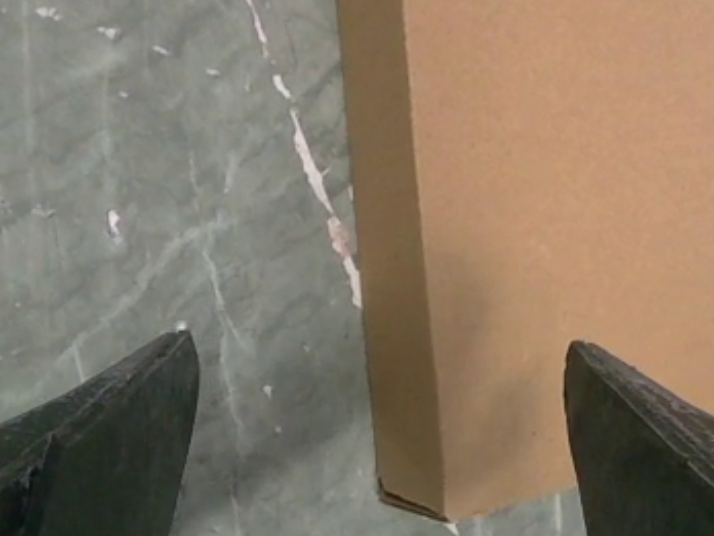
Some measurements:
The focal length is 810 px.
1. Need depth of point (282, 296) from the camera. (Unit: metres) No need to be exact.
0.19 m
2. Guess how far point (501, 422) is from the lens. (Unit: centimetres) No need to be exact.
18 cm
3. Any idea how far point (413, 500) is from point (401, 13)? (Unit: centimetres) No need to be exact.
11 cm
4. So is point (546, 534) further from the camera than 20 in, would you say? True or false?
False
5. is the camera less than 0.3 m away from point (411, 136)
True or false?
True
